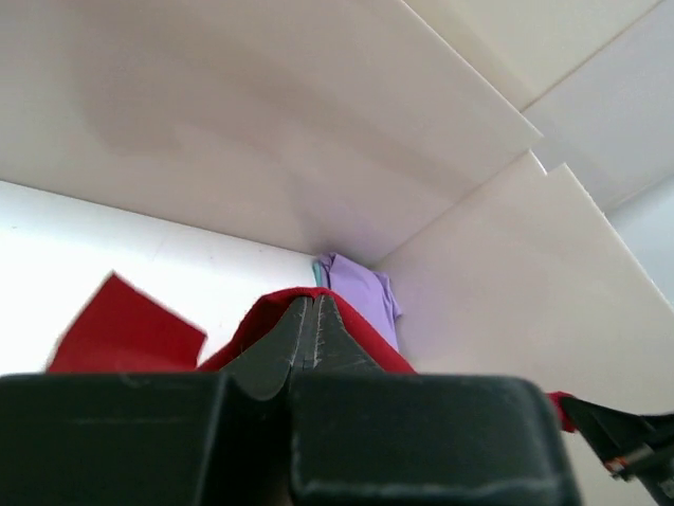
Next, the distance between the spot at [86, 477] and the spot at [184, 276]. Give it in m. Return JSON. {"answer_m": 0.759}
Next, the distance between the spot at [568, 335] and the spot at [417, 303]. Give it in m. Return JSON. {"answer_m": 0.359}
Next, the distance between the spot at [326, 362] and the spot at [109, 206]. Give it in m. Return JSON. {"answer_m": 0.749}
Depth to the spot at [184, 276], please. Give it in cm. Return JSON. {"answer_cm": 74.3}
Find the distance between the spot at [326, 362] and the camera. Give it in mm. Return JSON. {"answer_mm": 85}
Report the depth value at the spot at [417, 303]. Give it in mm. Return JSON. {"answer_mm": 1052}
